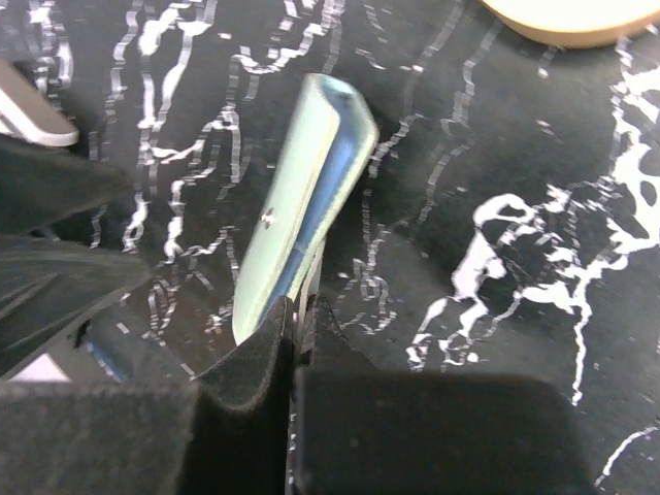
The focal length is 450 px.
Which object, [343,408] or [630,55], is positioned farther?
[630,55]

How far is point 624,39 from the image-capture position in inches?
5.84

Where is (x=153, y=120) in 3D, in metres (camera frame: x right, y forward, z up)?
(-0.107, 0.270, 0.077)

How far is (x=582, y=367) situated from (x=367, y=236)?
0.105 metres

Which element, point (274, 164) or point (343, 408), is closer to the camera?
point (343, 408)

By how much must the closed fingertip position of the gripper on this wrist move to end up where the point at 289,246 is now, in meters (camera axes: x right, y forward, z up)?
(-0.005, 0.009, 0.019)

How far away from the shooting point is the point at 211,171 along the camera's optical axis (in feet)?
0.839

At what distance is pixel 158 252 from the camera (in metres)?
0.296

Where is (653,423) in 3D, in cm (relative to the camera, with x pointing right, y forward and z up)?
(12.4, 17.0, -6.8)

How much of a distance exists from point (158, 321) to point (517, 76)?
0.267m

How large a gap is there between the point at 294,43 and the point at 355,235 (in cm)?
9.5

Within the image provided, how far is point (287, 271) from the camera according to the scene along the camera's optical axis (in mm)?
157

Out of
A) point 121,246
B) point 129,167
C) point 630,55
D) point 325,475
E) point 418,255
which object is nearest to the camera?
point 325,475

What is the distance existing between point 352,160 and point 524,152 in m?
0.074

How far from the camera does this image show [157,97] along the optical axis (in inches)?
10.39

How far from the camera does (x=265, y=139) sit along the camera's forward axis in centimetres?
23.2

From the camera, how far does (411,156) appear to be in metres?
0.195

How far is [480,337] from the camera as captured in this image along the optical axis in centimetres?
19.8

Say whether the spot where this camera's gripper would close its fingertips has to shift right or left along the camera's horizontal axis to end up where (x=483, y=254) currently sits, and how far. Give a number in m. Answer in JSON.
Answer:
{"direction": "right", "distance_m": 0.074}

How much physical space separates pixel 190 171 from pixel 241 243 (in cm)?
5.4

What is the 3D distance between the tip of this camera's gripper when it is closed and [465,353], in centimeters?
9.3

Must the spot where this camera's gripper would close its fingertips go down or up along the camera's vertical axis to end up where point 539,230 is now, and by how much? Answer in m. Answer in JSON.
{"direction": "up", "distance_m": 0.026}

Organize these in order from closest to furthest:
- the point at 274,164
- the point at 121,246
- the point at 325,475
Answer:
the point at 325,475
the point at 274,164
the point at 121,246

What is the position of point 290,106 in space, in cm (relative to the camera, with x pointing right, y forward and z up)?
(-2.0, 21.9, 6.9)

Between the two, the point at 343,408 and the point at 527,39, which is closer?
the point at 343,408

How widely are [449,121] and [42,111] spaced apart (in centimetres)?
28.1

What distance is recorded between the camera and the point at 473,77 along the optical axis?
0.175 m
